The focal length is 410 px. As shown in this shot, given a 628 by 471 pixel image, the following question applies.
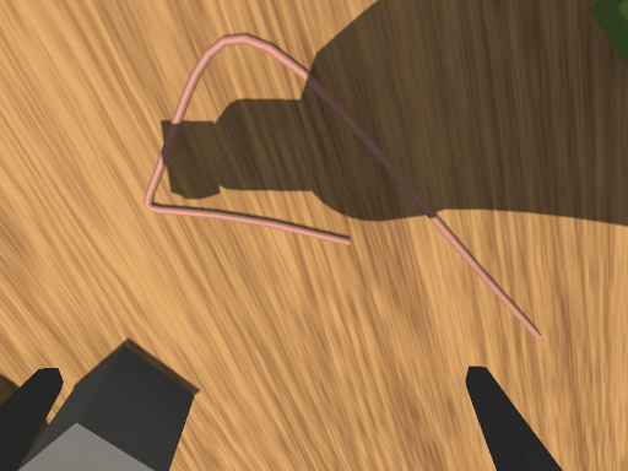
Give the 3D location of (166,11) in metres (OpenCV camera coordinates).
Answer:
(-0.056, -0.085, 0.157)

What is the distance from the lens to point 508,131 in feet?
0.575

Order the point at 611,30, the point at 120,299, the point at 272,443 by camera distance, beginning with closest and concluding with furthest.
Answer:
the point at 611,30 < the point at 120,299 < the point at 272,443

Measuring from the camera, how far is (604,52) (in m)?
0.162

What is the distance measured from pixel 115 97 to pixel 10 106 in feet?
0.147

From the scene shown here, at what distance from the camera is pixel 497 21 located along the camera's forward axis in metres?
0.157

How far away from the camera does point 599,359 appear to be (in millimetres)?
229

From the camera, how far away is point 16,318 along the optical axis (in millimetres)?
219

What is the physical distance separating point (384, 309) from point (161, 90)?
0.147m

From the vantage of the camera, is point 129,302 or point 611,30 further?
point 129,302

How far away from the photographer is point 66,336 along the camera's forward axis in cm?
22.4

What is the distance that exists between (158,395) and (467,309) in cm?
17.1

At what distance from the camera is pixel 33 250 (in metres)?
0.201

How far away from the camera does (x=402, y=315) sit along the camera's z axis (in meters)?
0.217

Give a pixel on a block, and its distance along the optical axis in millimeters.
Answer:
(115, 421), 195 millimeters

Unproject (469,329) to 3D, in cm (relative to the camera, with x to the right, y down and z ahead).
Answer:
(8.3, 5.0, 22.0)

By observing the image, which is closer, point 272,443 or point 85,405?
point 85,405

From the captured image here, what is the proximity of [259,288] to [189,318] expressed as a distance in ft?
0.139
